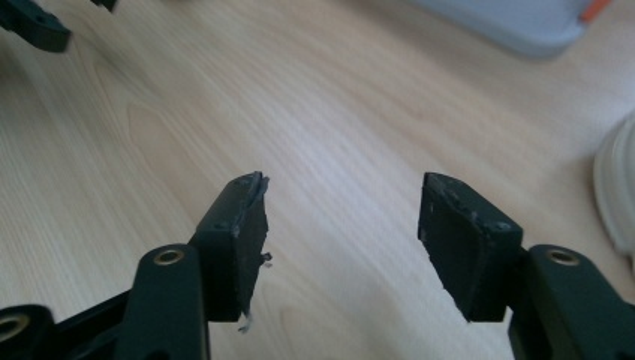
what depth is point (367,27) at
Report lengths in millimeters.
I'd say 232 mm.
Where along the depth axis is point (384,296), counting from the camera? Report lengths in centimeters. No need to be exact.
Looks like 15 cm.
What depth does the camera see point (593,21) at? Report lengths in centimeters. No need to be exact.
21 cm or so.
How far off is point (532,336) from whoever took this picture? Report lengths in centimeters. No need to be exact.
Approximately 6 cm.
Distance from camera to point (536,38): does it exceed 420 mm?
No
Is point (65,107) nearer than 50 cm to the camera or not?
Yes
